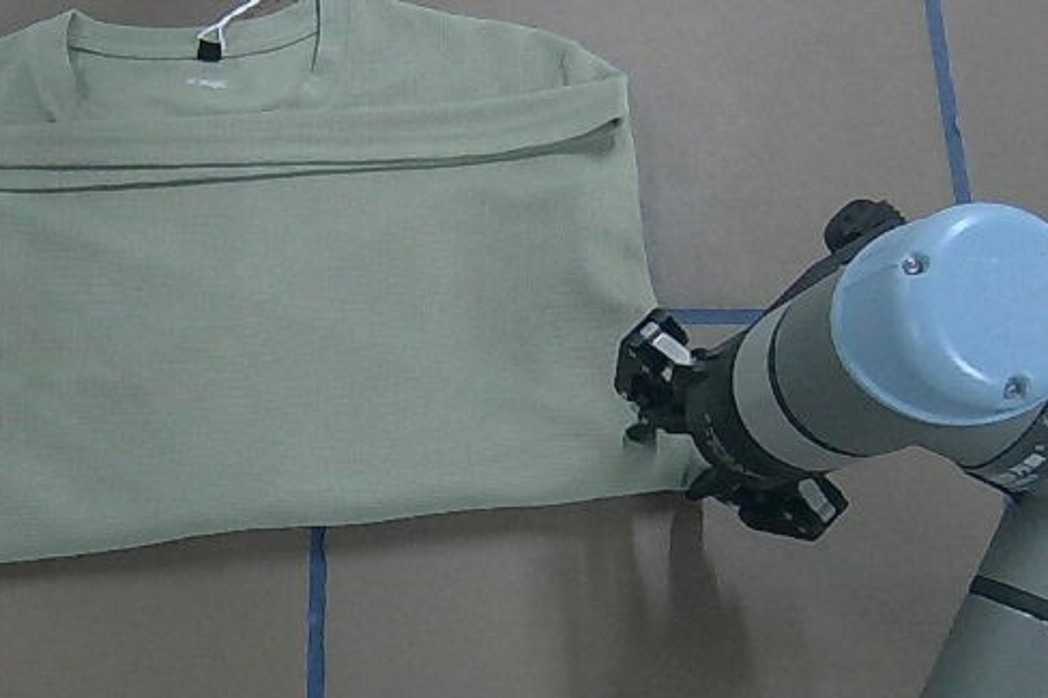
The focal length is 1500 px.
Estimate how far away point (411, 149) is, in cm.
93.1
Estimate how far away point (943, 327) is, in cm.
50.9
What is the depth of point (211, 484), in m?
0.833
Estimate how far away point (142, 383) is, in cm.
86.6
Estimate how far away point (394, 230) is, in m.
0.908
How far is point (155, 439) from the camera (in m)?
0.858
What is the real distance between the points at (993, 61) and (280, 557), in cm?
56.7
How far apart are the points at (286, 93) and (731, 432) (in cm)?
41.3
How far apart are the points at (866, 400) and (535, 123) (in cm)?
42.7
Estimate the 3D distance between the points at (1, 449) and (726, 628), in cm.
41.7
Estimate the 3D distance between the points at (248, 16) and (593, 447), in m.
0.374
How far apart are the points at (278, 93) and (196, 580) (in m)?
0.320
